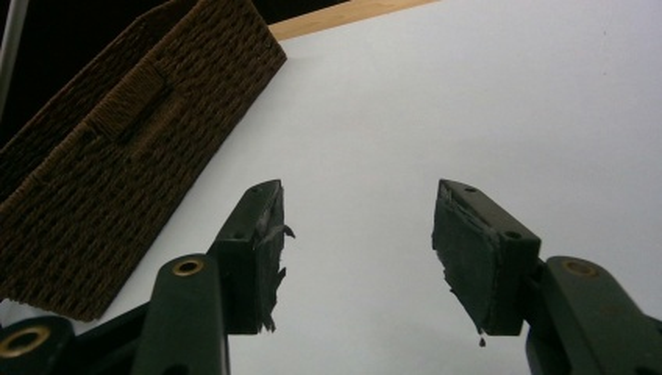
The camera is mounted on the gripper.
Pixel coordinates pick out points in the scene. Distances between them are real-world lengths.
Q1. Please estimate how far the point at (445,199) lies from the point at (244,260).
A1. 62 millimeters

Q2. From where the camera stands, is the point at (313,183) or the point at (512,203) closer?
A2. The point at (512,203)

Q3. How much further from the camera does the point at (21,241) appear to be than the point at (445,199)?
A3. 170 millimeters

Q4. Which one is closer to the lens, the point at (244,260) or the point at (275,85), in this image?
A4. The point at (244,260)

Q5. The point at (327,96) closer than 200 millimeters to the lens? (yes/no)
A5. No

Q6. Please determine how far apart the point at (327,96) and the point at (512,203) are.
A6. 217 millimeters

